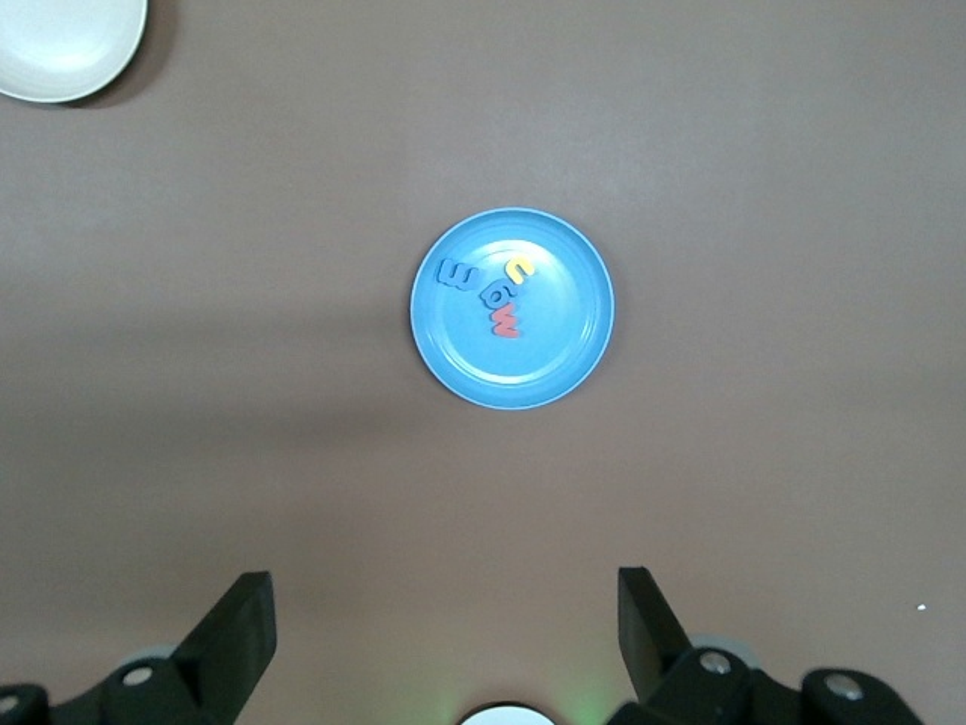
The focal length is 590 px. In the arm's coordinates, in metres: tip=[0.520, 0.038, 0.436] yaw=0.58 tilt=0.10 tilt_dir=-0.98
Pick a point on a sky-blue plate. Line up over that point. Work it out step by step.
Sky-blue plate: pixel (510, 308)
Spot straight below the gripper: (470, 331)
Error right in the picture ~ 0.040 m
Error up in the picture ~ 0.023 m
Picture right, in the arm's axes = (cos(yaw), sin(yaw)) = (cos(0.58), sin(0.58)) = (0.836, 0.548)
Picture up, in the arm's axes = (-sin(yaw), cos(yaw)) = (-0.548, 0.836)
Move = error right * picture right + error up * picture up = 0.040 * (0.836, 0.548) + 0.023 * (-0.548, 0.836) = (0.021, 0.041) m
Goal = tip + move = (0.520, 0.038) + (0.021, 0.041) = (0.541, 0.079) m
Distance to move = sqrt(0.021**2 + 0.041**2) = 0.046 m
Lined up to begin with (within 0.02 m)? 0.046 >= 0.02, so no
